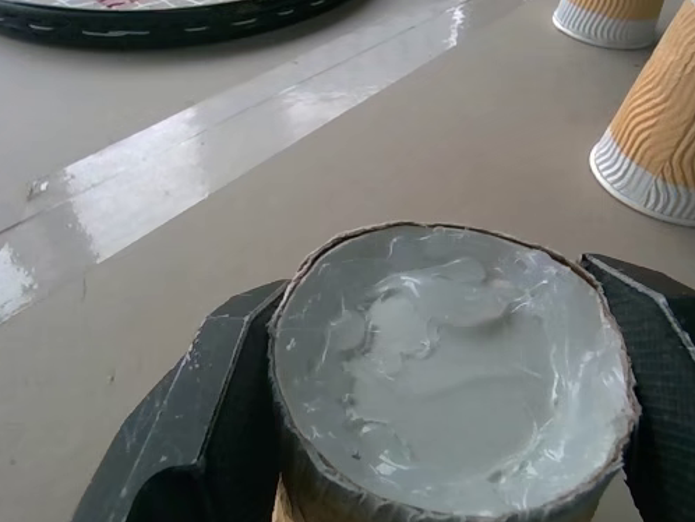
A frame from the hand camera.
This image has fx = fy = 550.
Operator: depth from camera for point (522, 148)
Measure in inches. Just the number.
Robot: 10.5
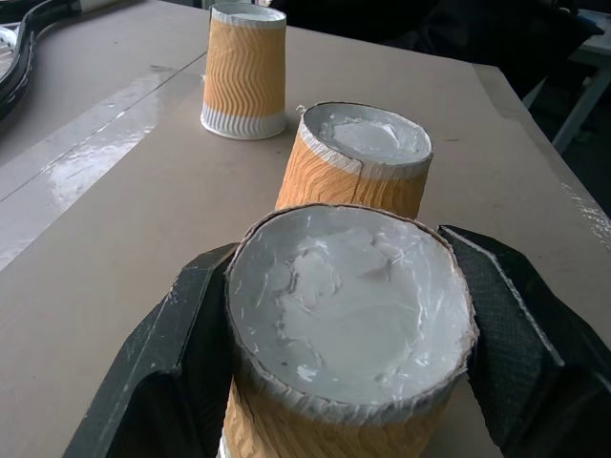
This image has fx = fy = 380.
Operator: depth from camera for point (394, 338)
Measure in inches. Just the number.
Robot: 2.9
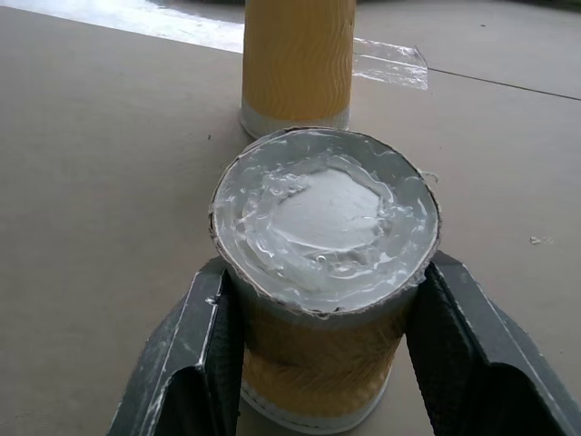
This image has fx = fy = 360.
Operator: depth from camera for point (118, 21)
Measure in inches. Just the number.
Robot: 12.5
